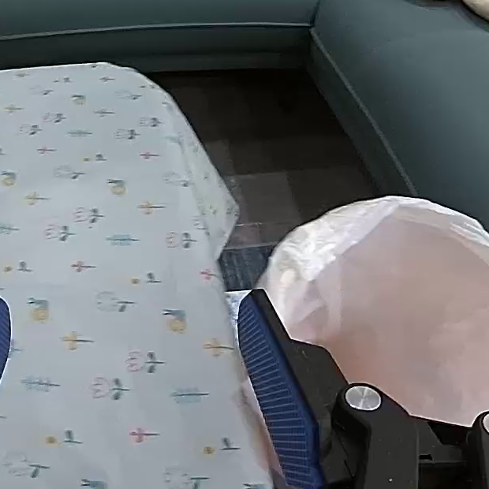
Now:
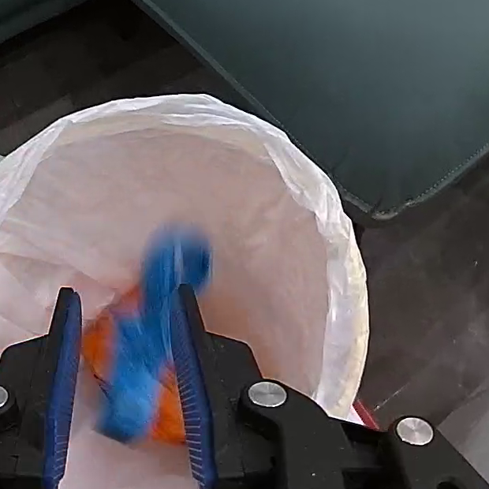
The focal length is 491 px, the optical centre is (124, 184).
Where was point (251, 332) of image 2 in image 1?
[406, 391]
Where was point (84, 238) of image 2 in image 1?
[342, 283]
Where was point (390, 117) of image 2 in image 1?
out of view
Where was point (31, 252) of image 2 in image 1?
[318, 281]
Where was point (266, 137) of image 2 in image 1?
out of view
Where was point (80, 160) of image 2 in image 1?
[389, 230]
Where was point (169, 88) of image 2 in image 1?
[314, 173]
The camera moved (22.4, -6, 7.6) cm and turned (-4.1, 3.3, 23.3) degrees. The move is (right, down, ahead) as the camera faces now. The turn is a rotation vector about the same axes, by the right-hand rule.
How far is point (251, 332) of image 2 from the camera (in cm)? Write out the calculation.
In image 1: (406, 391)
Lens distortion: too large to triangulate
Depth by eye: about 37.0 cm
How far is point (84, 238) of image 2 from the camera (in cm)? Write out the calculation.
In image 1: (342, 283)
Lens distortion: too large to triangulate
Depth by eye: about 36.0 cm
